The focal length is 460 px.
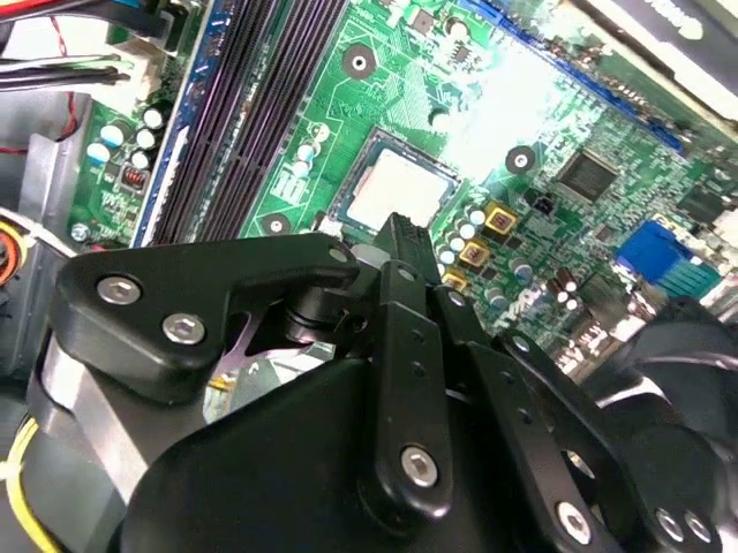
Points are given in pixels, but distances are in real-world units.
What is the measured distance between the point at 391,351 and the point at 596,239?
0.161 meters

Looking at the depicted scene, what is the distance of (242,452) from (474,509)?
0.037 meters

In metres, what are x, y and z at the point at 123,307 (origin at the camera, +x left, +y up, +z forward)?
(0.037, -0.005, 0.069)

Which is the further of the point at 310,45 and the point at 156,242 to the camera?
the point at 156,242

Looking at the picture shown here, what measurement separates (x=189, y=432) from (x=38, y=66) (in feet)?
0.390

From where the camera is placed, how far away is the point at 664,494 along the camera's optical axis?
0.089 metres

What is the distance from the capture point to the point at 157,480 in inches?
2.09

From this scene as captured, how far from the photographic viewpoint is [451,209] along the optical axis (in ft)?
0.645

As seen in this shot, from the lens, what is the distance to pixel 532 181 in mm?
191

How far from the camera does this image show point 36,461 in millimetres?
223

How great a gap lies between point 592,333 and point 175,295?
0.211 metres

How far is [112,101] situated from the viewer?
148 mm

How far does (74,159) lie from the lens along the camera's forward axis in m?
0.189

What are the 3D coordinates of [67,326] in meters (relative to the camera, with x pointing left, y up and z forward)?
(0.045, -0.008, 0.067)

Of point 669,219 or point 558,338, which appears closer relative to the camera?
point 669,219

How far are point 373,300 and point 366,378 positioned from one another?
33 mm

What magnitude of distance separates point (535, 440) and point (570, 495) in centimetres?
1.1

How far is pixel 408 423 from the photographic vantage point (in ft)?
0.229

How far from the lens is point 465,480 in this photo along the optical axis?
74mm

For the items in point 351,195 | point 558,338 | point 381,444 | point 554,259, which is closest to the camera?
point 381,444

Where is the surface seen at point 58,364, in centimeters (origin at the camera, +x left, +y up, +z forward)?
(4.9, -1.4, 7.2)

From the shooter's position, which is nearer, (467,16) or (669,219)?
(467,16)

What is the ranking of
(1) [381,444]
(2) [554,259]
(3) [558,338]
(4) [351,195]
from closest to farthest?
(1) [381,444]
(4) [351,195]
(2) [554,259]
(3) [558,338]
